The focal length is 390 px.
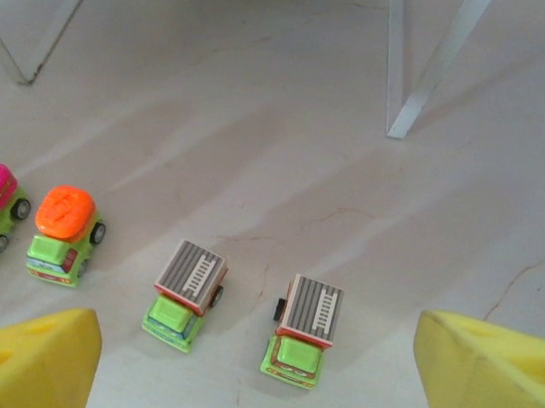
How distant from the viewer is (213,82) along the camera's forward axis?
29.9 cm

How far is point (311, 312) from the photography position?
19.3 cm

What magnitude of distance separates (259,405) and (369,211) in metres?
0.134

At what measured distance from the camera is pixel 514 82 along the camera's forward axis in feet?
1.068

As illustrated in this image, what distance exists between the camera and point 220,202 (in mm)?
255

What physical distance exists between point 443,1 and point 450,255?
0.253m

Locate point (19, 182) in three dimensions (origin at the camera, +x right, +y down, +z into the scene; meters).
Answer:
(-0.167, -0.014, 0.248)

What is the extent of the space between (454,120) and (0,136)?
1.091 ft

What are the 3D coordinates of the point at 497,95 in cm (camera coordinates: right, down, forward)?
(18.0, -8.8, 31.8)

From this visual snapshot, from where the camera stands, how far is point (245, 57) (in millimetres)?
314

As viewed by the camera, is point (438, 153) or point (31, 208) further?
point (438, 153)

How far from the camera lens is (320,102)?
29.9 centimetres

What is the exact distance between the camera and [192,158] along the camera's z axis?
0.268 meters

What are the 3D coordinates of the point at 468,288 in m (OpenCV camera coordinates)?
(0.119, 0.051, 0.244)

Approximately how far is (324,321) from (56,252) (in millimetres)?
143

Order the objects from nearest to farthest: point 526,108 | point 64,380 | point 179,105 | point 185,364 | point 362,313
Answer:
point 64,380, point 185,364, point 362,313, point 179,105, point 526,108

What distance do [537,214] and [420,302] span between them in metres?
0.109

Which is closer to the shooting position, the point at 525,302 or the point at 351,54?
the point at 525,302

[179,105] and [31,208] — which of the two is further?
[179,105]

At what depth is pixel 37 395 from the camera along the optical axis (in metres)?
0.069

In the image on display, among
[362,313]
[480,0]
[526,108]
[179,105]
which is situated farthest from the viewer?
[526,108]

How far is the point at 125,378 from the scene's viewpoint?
0.205 metres

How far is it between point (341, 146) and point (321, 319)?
0.443 ft
